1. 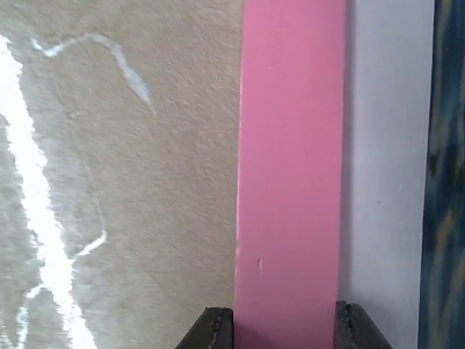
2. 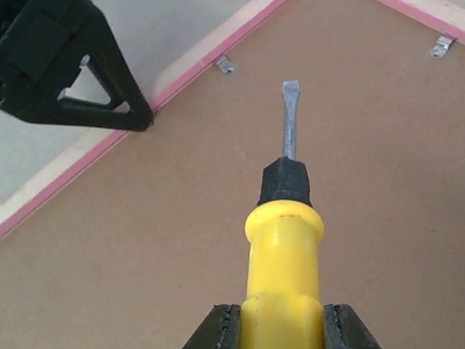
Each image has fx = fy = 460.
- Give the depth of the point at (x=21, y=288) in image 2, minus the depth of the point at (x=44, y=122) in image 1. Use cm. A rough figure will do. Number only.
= 16
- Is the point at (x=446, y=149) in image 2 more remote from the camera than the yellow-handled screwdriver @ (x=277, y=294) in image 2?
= yep
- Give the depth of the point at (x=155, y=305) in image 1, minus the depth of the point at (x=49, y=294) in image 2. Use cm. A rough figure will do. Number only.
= -15
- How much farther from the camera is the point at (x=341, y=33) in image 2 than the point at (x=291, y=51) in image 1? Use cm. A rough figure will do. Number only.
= 19
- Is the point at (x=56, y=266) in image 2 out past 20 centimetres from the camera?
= yep
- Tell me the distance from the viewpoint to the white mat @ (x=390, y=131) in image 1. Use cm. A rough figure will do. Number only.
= 10
